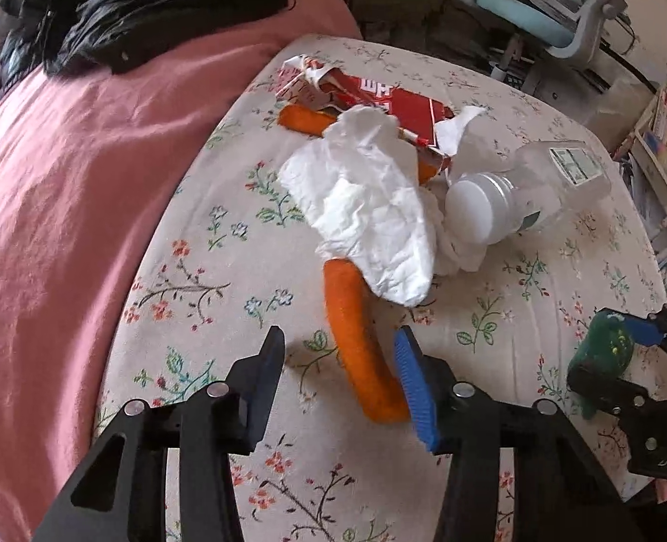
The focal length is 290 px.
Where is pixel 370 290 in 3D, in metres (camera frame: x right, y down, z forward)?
(0.017, 0.009, 0.136)

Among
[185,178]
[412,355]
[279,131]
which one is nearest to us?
[412,355]

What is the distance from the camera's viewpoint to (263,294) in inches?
5.51

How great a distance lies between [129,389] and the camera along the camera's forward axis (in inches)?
4.24

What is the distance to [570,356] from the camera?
139 millimetres

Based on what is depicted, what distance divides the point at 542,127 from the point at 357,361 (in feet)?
1.186

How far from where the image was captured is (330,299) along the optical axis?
127 millimetres

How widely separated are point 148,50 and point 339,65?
197 millimetres

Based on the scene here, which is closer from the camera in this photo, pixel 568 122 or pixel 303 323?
pixel 303 323

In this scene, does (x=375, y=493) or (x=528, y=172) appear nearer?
(x=375, y=493)

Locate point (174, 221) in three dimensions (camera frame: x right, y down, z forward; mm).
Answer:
(-93, -28, 150)

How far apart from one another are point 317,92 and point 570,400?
269 millimetres

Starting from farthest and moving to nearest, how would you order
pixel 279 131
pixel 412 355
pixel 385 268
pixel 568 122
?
pixel 568 122 → pixel 279 131 → pixel 385 268 → pixel 412 355

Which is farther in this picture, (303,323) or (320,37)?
(320,37)

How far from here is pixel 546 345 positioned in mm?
142

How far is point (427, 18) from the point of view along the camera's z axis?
3.124ft

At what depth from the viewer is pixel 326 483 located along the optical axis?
103 millimetres

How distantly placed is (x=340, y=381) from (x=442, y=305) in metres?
0.067

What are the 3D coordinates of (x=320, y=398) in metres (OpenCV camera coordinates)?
(-0.006, 0.056, 0.121)

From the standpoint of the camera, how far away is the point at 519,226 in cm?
13.9

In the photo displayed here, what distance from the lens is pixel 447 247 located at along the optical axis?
150 mm

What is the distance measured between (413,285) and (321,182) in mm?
59

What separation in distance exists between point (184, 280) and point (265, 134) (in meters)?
0.120
